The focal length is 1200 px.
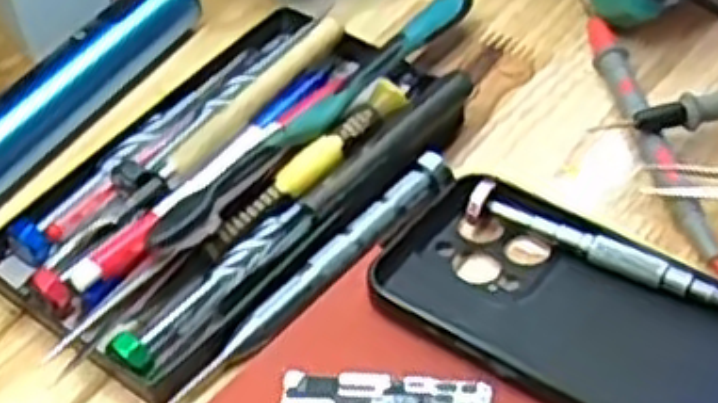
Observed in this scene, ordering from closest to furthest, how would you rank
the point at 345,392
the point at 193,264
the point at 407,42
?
1. the point at 345,392
2. the point at 193,264
3. the point at 407,42

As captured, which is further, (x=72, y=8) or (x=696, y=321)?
(x=72, y=8)

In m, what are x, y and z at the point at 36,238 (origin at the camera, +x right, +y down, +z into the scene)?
(-0.117, 0.013, 0.433)

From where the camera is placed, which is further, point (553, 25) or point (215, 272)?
point (553, 25)

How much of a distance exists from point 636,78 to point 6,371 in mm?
274

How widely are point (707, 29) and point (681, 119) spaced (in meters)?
0.065

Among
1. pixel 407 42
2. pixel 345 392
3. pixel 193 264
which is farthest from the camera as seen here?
pixel 407 42

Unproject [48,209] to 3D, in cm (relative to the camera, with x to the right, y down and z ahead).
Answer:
(-11.5, 0.3, 44.0)

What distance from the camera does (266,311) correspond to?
1.347 feet

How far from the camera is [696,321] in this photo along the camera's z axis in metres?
0.403

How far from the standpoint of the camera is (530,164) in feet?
1.548

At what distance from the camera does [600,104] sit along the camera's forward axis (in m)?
0.481

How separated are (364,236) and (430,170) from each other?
3.7 cm

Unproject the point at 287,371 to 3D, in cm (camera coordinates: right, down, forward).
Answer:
(-2.4, 5.6, 39.5)

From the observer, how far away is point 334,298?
1.359ft

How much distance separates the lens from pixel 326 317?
1.343 feet

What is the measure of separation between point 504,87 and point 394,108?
0.059m

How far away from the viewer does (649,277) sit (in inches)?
16.09

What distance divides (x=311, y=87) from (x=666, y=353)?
0.556ft

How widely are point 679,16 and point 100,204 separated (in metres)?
0.248

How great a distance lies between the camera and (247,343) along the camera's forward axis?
404 mm

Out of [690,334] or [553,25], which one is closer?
[690,334]

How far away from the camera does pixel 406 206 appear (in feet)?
1.421
